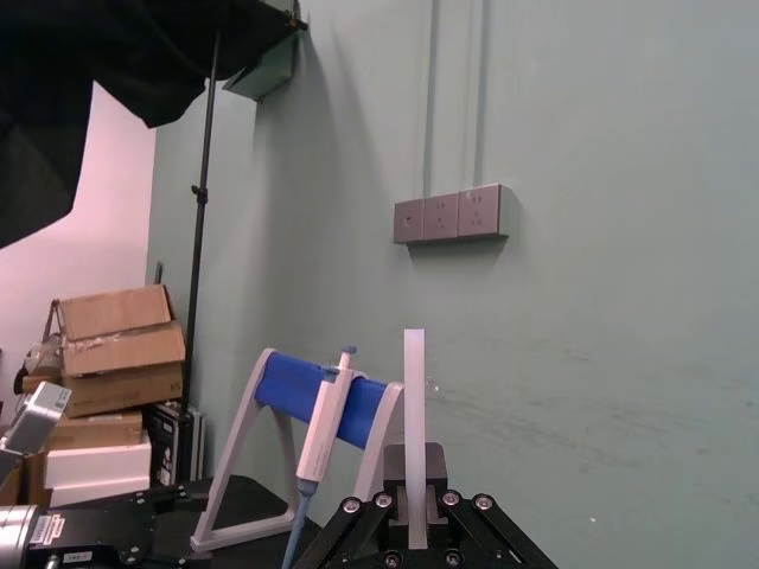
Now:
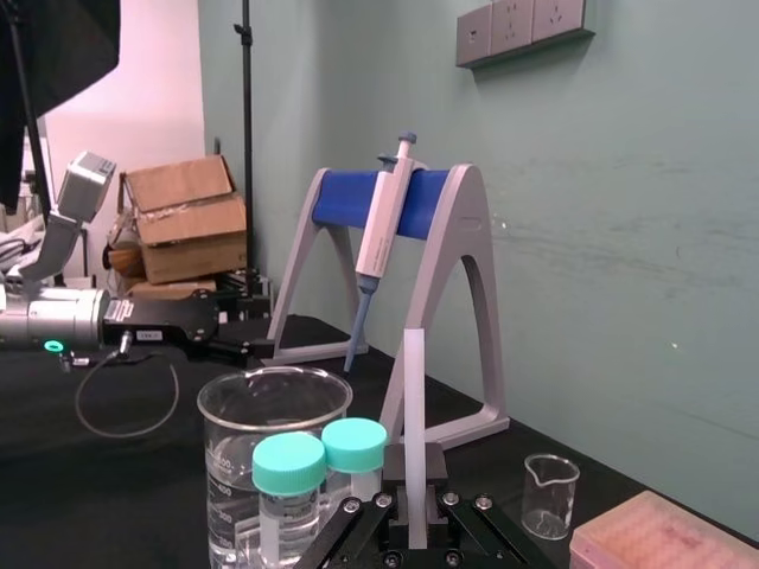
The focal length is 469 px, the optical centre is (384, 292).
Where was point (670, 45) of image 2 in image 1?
[566, 256]
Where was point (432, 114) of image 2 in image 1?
[371, 277]
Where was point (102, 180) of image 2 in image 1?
[57, 415]
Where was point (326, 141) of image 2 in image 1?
[270, 285]
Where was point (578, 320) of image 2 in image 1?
[506, 487]
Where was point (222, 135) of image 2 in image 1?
[165, 260]
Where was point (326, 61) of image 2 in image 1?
[275, 213]
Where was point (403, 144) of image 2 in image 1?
[345, 355]
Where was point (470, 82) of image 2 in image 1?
[405, 256]
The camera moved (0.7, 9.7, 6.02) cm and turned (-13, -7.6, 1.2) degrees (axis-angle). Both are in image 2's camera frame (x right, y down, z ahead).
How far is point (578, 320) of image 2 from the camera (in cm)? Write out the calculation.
In image 1: (506, 487)
Lens distortion: small
With the camera's turn undone = (506, 487) rotated by (13, 7.6, -1.2) degrees = (568, 374)
Disparity in y = 374 - 320 = 54 px
Pixels from centre = 374 - 292 = 82 px
Depth = (focal length × move down - pixels from centre × move ahead) / disparity = (469 × 9.7 - 82 × 6.02) / 54 = (4549.3 - 493.64) / 54 = 4055.66 / 54 = 75.1 cm
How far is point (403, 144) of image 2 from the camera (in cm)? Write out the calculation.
In image 1: (345, 355)
Lens distortion: small
With the camera's turn undone = (345, 355) rotated by (13, 7.6, -1.2) degrees = (408, 248)
Disparity in y = 248 - 144 = 104 px
Pixels from centre = 248 - 292 = -44 px
Depth = (focal length × move down - pixels from centre × move ahead) / disparity = (469 × 9.7 - (-44) × 6.02) / 104 = (4549.3 - (-264.88)) / 104 = 4814.18 / 104 = 46.3 cm
